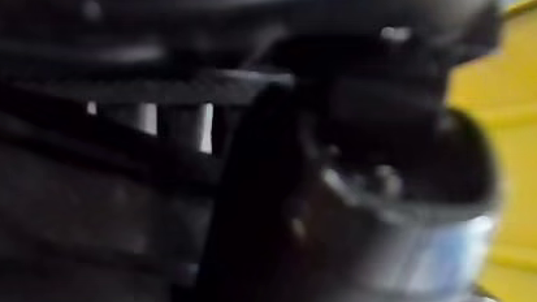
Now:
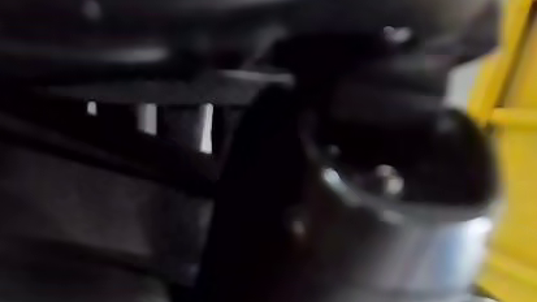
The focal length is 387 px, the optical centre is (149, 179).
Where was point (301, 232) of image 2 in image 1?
on the gripper
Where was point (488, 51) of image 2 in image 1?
on the gripper
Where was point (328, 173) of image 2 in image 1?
on the gripper
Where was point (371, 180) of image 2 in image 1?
on the gripper
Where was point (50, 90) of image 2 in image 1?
on the gripper
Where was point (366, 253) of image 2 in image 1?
on the gripper
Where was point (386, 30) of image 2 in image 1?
on the gripper
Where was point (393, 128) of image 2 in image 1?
on the gripper
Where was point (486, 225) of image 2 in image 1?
on the gripper
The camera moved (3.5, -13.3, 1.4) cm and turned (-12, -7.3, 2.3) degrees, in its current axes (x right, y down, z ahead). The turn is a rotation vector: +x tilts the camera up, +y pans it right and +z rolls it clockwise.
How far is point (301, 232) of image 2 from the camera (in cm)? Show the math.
In image 1: it moves with the camera, so can't triangulate
Depth by eye ~ 5.2 cm
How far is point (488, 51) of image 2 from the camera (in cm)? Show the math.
In image 1: it moves with the camera, so can't triangulate
Depth by eye ~ 6.4 cm
